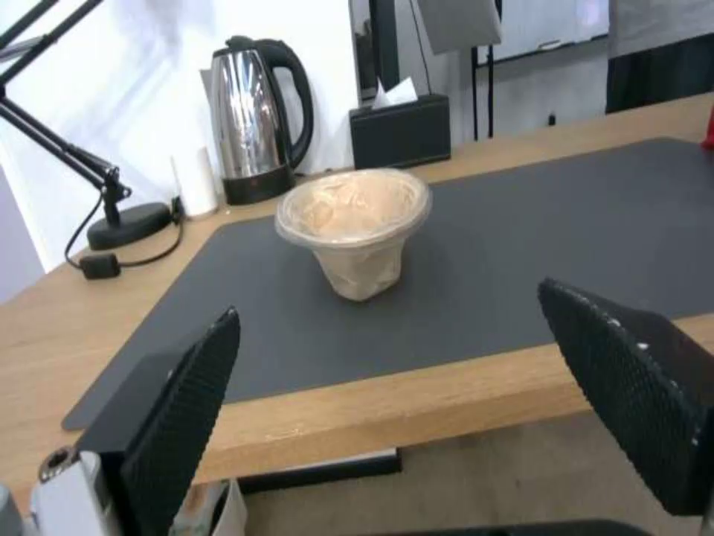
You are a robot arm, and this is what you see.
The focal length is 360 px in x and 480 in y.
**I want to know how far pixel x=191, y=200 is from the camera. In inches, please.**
Approximately 27.2 in

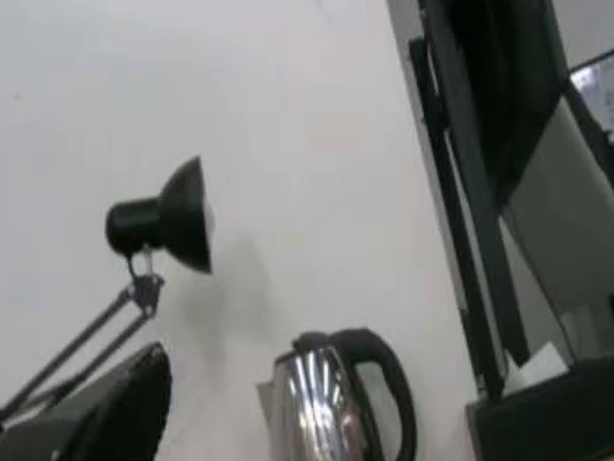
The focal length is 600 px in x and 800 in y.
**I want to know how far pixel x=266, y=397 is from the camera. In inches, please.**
Approximately 33.1 in

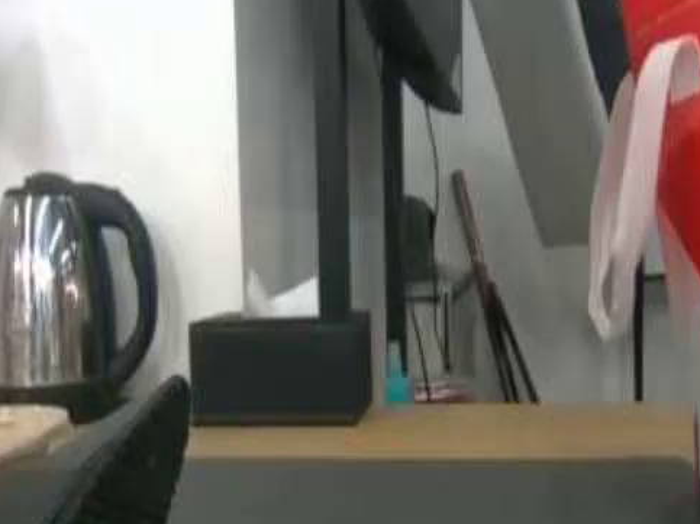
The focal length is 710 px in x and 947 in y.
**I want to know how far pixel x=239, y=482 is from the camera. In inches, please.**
Approximately 25.8 in

